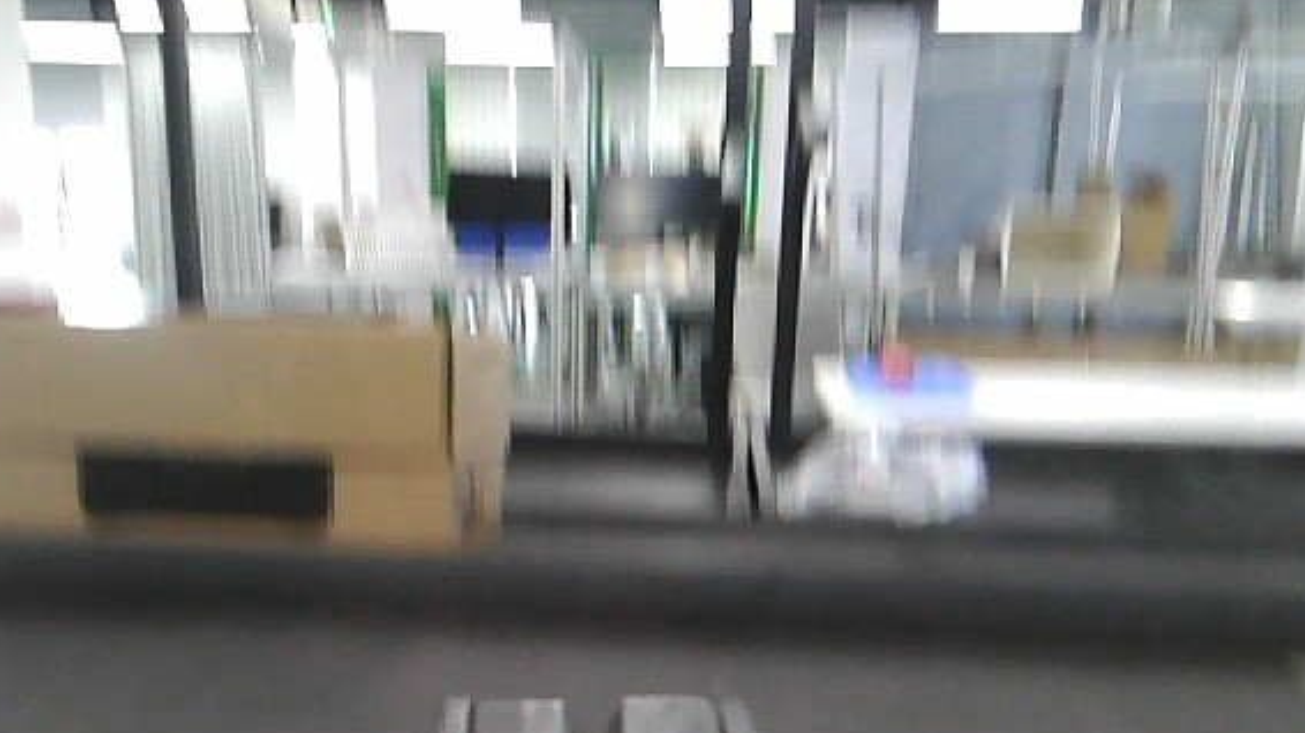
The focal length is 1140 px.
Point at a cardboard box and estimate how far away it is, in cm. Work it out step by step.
Pixel: (330, 429)
Edge pixels: (230, 541), (238, 324)
Size in the image = sqrt((238 - 230)**2 + (541 - 324)**2) = 217 px
Physical size ~ 20.2 cm
Distance from the camera = focal length * physical size / size in the image = 1140 * 20.2 / 217 = 106.1 cm
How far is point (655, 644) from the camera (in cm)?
99.5
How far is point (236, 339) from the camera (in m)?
1.022
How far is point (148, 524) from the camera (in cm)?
106.8
